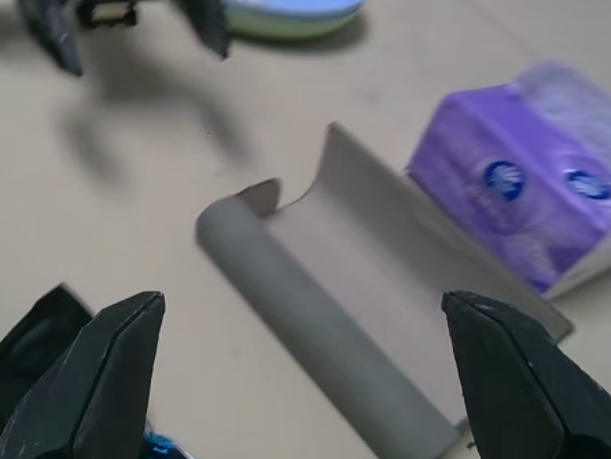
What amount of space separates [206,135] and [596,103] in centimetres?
22.1

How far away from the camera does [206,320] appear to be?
24.3 cm

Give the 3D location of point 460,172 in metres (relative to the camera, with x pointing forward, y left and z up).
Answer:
(0.330, -0.090, 0.033)

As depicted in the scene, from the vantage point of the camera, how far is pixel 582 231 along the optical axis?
28.2 cm

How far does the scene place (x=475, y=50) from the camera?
1.811 ft

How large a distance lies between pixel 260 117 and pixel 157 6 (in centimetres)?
16.1

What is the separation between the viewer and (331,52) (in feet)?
1.540

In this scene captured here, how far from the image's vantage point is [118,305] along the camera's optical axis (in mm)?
106

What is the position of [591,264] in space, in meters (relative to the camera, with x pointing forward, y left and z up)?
(0.309, -0.154, -0.019)

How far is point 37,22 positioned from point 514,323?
26.5 cm

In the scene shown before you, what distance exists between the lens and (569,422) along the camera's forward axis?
0.080 metres

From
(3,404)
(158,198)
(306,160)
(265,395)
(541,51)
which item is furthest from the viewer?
(541,51)

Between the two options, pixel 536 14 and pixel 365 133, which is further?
pixel 536 14

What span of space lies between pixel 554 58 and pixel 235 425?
1.742 ft

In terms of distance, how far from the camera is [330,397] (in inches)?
9.04

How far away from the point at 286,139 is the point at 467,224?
0.126 m

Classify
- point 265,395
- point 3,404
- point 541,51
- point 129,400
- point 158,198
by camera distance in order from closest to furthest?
point 129,400
point 3,404
point 265,395
point 158,198
point 541,51

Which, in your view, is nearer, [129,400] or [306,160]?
[129,400]

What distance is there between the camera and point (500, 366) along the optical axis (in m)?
0.100

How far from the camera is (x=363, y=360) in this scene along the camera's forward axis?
8.75 inches

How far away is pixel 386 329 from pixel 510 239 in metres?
0.096

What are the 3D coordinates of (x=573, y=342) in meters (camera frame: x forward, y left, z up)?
(0.300, -0.141, -0.061)

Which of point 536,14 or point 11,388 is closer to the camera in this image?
point 11,388
